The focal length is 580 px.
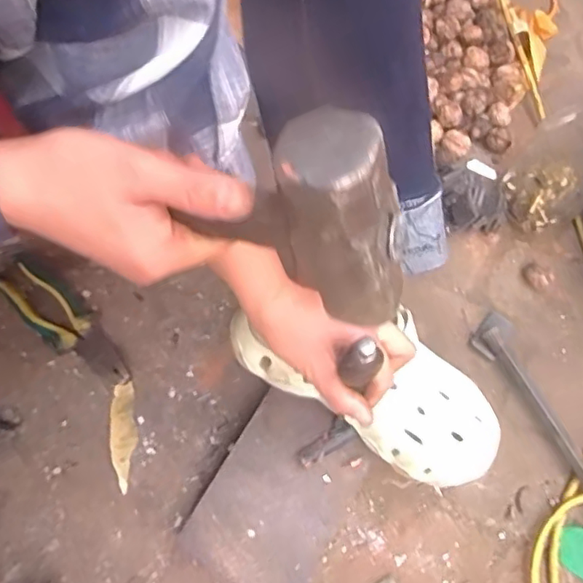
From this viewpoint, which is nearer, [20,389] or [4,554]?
[4,554]

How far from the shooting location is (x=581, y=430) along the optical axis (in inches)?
24.86

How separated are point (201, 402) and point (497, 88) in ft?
1.907

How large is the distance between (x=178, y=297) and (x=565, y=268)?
0.470 meters

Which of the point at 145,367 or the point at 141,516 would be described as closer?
the point at 141,516

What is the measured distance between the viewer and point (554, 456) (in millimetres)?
603

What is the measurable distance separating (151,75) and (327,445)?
1.167 ft

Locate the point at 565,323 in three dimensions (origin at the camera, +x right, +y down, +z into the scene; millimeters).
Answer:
(325, 38, 678)

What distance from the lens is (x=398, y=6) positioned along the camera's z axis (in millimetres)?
339

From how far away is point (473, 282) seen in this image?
2.297 feet

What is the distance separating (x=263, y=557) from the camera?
0.510 m

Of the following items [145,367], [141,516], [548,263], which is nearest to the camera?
[141,516]

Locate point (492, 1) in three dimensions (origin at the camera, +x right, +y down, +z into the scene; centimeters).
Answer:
(31.0, -44.8, 85.9)

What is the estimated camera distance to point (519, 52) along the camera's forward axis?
0.827m

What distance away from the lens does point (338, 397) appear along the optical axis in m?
0.427

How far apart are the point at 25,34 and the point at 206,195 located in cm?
12.8

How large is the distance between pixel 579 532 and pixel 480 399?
18.6 centimetres

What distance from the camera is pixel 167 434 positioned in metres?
0.607

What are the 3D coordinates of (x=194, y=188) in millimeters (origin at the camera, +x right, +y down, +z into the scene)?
(-44, -47, 268)

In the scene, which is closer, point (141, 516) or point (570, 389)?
point (141, 516)

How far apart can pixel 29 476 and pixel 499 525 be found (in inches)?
17.99

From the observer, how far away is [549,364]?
660 millimetres

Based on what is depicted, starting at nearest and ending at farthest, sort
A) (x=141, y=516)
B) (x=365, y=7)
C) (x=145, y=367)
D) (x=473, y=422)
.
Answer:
1. (x=365, y=7)
2. (x=473, y=422)
3. (x=141, y=516)
4. (x=145, y=367)
